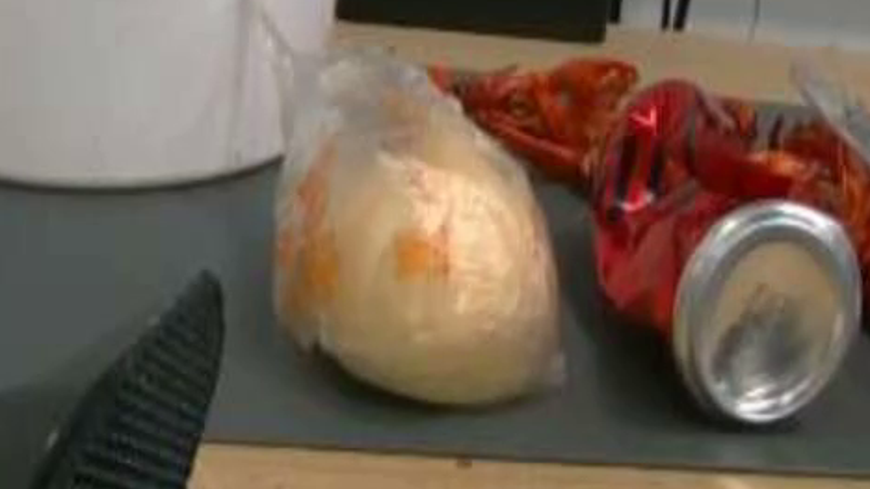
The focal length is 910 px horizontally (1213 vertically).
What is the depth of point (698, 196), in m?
0.315
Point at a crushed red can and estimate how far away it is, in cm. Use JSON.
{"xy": [742, 294], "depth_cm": 24.2}
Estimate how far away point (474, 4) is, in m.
0.717
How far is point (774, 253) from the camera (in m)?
0.242
